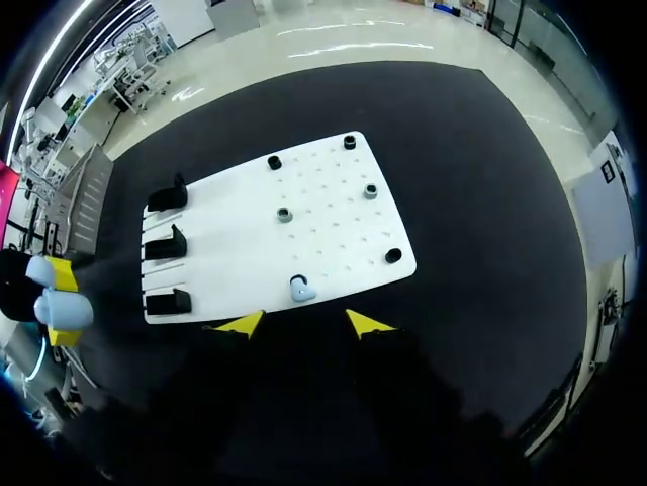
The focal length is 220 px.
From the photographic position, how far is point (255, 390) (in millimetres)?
154

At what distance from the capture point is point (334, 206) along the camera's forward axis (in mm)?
192

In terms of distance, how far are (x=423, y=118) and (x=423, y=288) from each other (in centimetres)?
20.7

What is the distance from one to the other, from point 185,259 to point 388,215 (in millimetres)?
208

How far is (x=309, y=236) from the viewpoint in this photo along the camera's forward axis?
0.19 m

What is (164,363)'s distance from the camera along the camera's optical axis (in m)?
0.17

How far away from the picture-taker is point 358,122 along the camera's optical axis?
22.3 centimetres

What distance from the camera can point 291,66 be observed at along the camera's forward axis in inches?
58.32

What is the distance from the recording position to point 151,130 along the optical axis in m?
1.57

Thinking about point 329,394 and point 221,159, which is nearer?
point 329,394

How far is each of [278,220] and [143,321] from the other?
0.21 m

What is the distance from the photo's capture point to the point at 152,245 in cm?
18.4

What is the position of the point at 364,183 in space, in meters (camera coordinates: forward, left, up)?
(0.195, -0.050, 0.050)

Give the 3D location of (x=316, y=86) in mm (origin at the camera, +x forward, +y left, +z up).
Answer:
(255, -8, 217)

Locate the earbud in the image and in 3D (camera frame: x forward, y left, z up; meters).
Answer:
(301, 290), at (0.162, 0.008, -0.041)

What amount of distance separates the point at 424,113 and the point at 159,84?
3478 mm

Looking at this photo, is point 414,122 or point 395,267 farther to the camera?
point 414,122

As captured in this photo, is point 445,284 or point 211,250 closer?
point 445,284
